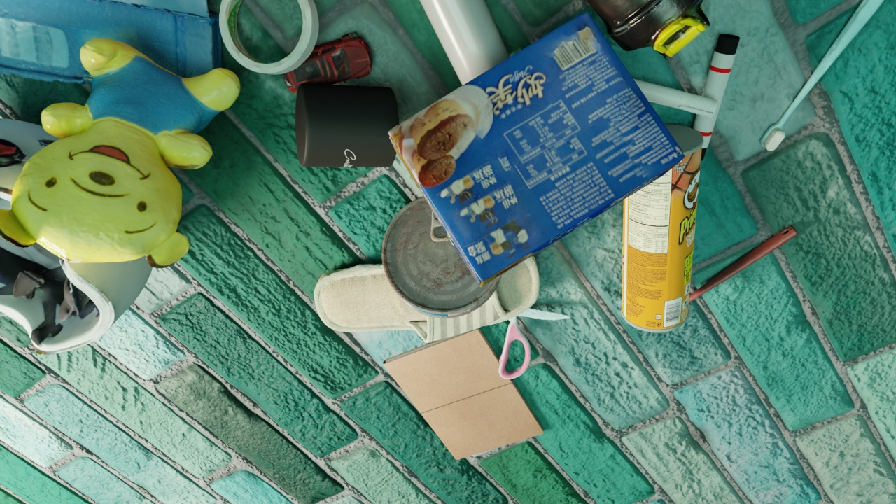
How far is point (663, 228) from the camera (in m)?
0.647
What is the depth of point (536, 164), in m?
0.537
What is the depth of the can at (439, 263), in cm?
68.9
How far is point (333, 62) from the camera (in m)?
0.612
